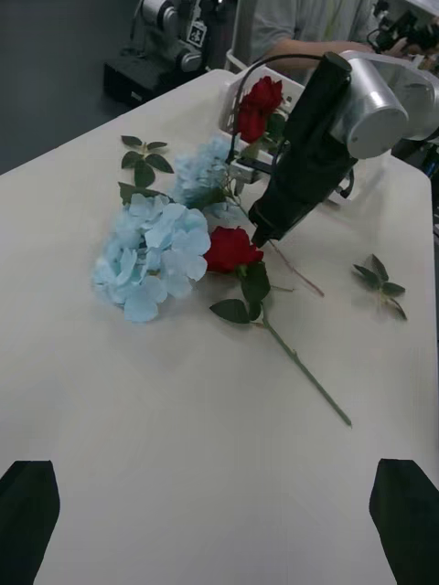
The point at (x=364, y=142) — depth?
About 382 millimetres.
Tell me the distance between the point at (x=185, y=491) and the point at (x=298, y=534).
About 121 millimetres.
Is the camera more than 100 millimetres away from the point at (x=185, y=491)? Write 1 for yes and 0 for no.
1
Which is closest to the camera between the point at (x=55, y=285) and the point at (x=212, y=51)?
The point at (x=55, y=285).
Can you tell how far the point at (x=298, y=534) is from the camera?
About 350 millimetres.
Say which is more distant from the camera: the point at (x=108, y=314) or the point at (x=186, y=140).
The point at (x=186, y=140).
